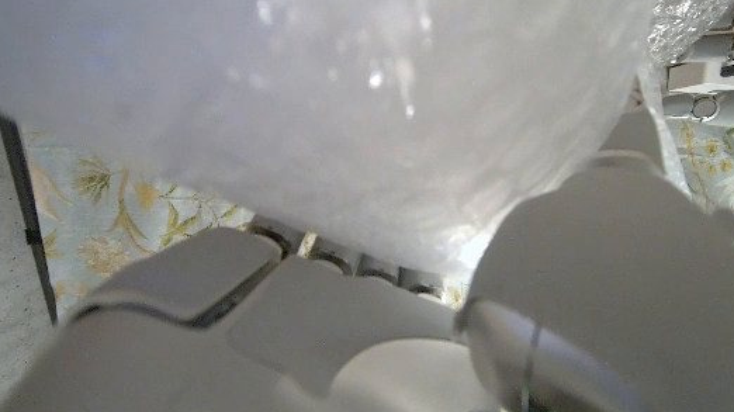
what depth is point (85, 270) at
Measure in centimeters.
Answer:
59.8cm
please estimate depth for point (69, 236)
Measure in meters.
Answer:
0.588m
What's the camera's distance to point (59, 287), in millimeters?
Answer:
602mm
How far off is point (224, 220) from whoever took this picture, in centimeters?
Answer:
58.8cm
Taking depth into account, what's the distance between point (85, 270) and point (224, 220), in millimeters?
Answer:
248mm
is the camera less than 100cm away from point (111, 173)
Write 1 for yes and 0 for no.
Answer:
1
